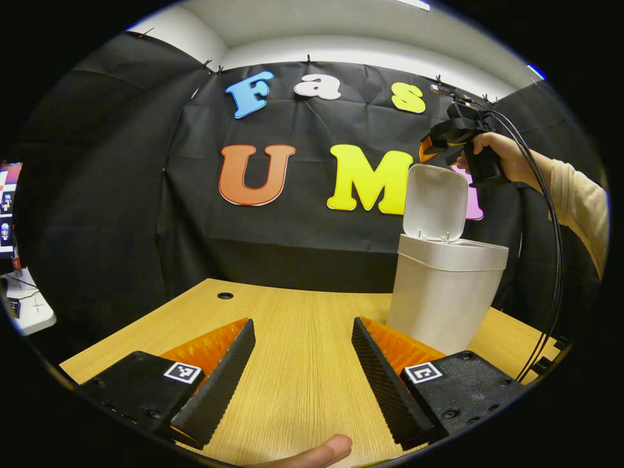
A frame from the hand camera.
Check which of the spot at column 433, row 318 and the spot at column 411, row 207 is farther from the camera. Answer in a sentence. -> Between the spot at column 433, row 318 and the spot at column 411, row 207, the greater distance from the camera belongs to the spot at column 411, row 207.
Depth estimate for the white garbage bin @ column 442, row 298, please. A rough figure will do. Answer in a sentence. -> The depth of the white garbage bin @ column 442, row 298 is 10 inches.
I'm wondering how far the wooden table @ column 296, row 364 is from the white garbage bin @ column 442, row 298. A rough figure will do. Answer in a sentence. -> A straight line from the white garbage bin @ column 442, row 298 to the wooden table @ column 296, row 364 would be 11 inches long.
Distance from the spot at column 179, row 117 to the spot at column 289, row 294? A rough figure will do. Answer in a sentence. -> Going straight from the spot at column 289, row 294 to the spot at column 179, row 117 covers 38 inches.
